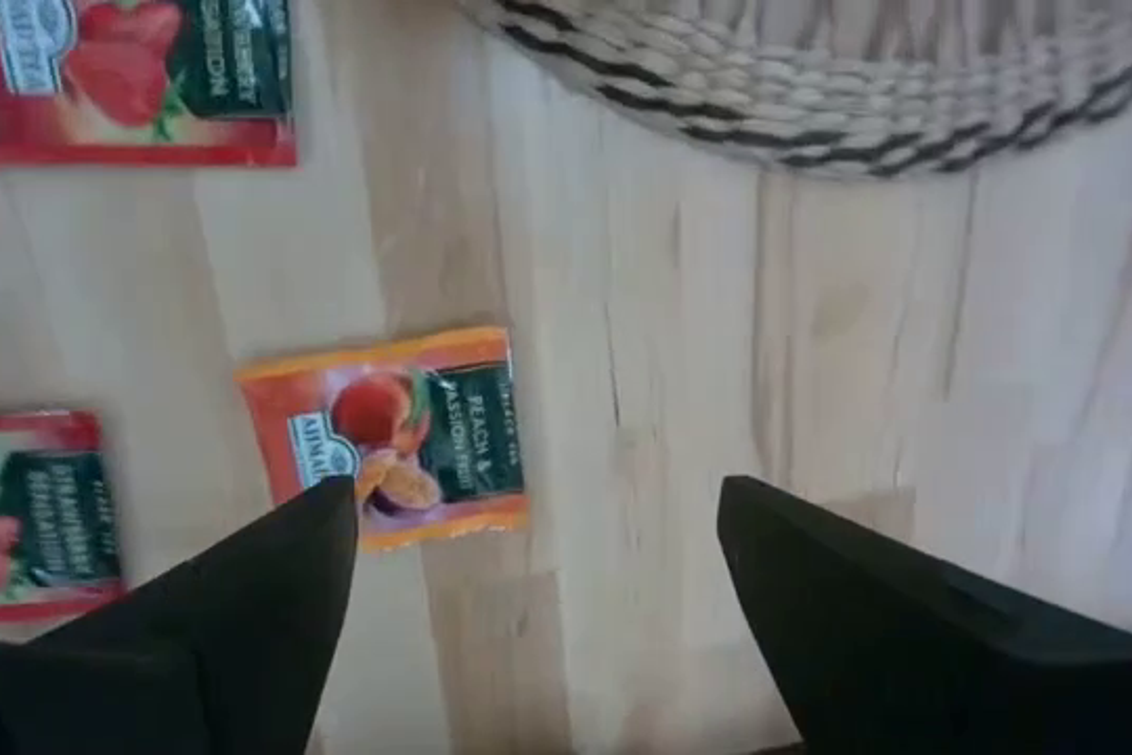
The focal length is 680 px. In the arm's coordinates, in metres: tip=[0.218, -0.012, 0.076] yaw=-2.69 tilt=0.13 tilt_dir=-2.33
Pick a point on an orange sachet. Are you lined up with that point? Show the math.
Orange sachet: at (411, 428)
Spot straight below the gripper: (471, 347)
Error right in the picture: about -0.017 m
Error up in the picture: about -0.024 m
Picture right, in the arm's axes = (cos(yaw), sin(yaw)) = (cos(-2.69), sin(-2.69)) = (-0.900, -0.436)
Picture up, in the arm's axes = (-sin(yaw), cos(yaw)) = (0.436, -0.900)
Move = error right * picture right + error up * picture up = -0.017 * (-0.900, -0.436) + (-0.024) * (0.436, -0.900) = (0.005, 0.029) m
New position = tip + move = (0.218, -0.012) + (0.005, 0.029) = (0.223, 0.017) m
Distance to move = sqrt(0.005^2 + 0.029^2) = 0.029 m
Lined up (within 0.02 m)? 0.029 >= 0.02, so no
